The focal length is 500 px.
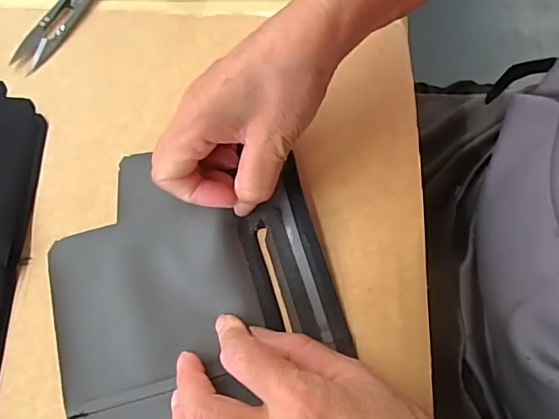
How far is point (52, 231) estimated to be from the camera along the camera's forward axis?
0.312 metres

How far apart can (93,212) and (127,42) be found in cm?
13.2

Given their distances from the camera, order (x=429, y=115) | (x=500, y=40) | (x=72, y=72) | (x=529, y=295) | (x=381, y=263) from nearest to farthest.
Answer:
1. (x=529, y=295)
2. (x=381, y=263)
3. (x=72, y=72)
4. (x=429, y=115)
5. (x=500, y=40)

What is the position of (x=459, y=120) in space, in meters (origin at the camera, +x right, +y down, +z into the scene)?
(0.162, -0.081, 0.458)

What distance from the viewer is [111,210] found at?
318 millimetres

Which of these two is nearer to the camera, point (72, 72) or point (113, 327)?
point (113, 327)

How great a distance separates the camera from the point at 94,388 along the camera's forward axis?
278 millimetres

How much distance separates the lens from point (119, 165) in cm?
32.8

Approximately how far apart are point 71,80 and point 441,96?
1.117ft

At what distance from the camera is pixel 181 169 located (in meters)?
0.281

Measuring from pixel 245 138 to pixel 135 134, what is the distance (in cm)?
9.7

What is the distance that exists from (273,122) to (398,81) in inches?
4.85

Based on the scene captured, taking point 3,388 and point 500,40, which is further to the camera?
point 500,40

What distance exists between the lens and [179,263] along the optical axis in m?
0.300

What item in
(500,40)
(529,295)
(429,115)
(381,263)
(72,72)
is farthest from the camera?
(500,40)

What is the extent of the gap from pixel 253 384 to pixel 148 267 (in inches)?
4.00

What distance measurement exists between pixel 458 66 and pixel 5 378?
138.3 cm

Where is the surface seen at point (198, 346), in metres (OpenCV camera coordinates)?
(-0.047, 0.080, 0.288)

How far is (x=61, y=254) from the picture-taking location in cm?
30.6

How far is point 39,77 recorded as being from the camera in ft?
1.149

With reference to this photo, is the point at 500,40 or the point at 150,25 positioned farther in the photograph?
the point at 500,40

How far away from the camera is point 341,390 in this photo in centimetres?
23.8

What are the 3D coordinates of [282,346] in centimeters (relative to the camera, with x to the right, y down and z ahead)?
(0.1, 7.3, 27.0)
